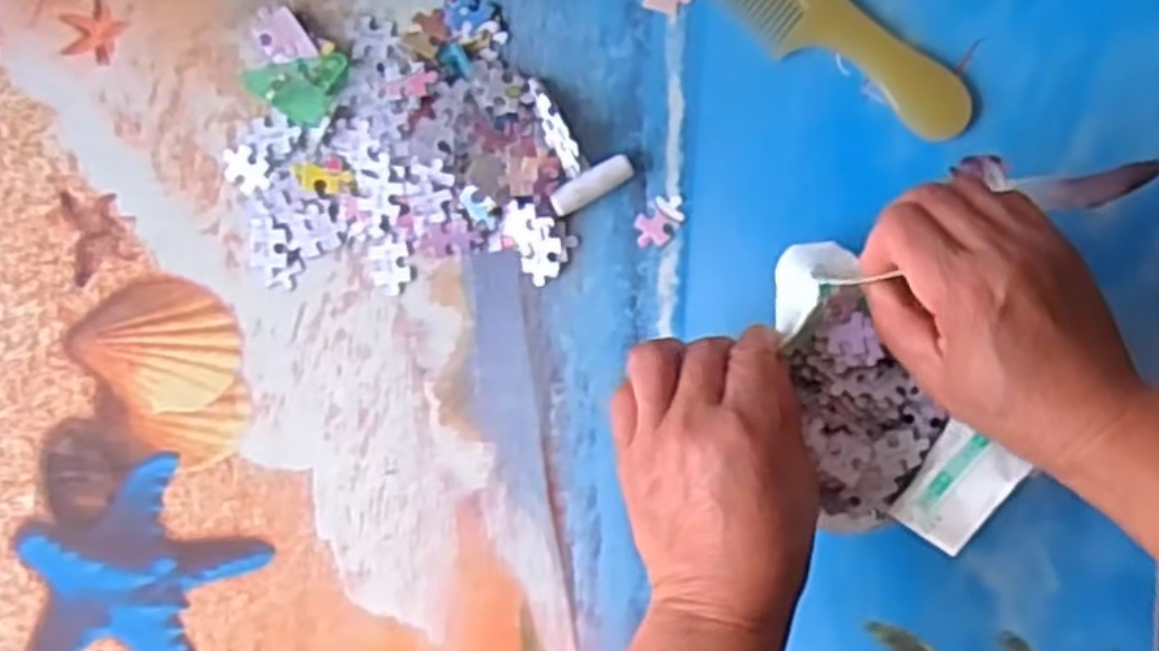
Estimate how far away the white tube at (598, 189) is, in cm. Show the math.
Opposite edges: (552, 208), (633, 161)
True size: about 4.5 cm
Apparent size = sqrt((633 - 552)^2 + (208 - 161)^2) = 94 px
Focal length: about 1030 px
Depth = focal length * true size / apparent size = 1030 * 4.5 / 94 = 49.3 cm
